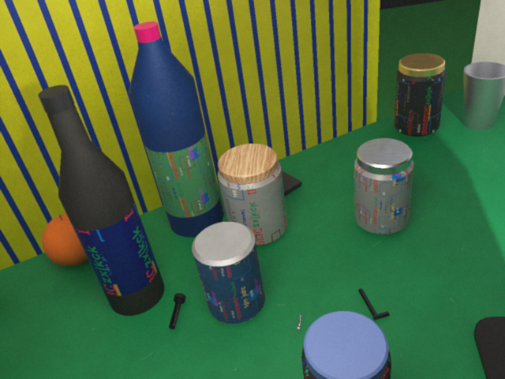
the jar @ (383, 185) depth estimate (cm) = 61.2
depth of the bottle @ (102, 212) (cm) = 51.1
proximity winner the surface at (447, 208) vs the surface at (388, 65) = surface at (447, 208)
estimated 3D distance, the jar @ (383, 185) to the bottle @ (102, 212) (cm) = 35.1
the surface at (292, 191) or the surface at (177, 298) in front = surface at (177, 298)
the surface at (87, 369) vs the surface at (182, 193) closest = surface at (87, 369)
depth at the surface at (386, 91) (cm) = 235.3
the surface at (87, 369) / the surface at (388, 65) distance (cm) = 244.2
